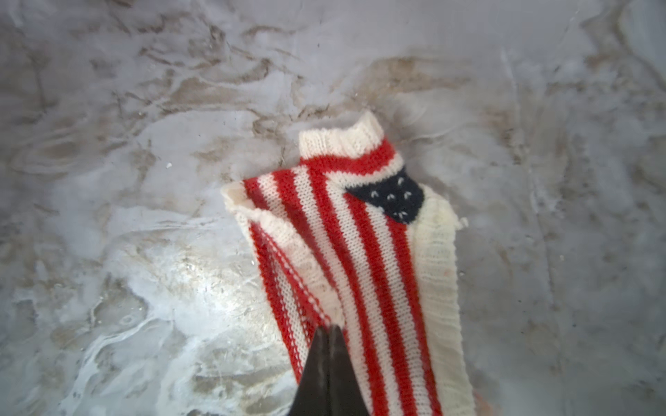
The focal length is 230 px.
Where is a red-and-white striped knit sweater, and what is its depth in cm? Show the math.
Pixel: (336, 218)
Edges: (275, 318), (452, 247)
Span in pixels = sqrt((452 - 275)**2 + (318 - 247)**2) = 191 px
Actual span ~ 10.3 cm
Distance = focal length * actual span / span in pixels = 230 * 10.3 / 191 = 12.4 cm
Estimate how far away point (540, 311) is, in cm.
12.6
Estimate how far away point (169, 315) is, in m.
0.141
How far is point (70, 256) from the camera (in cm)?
14.6
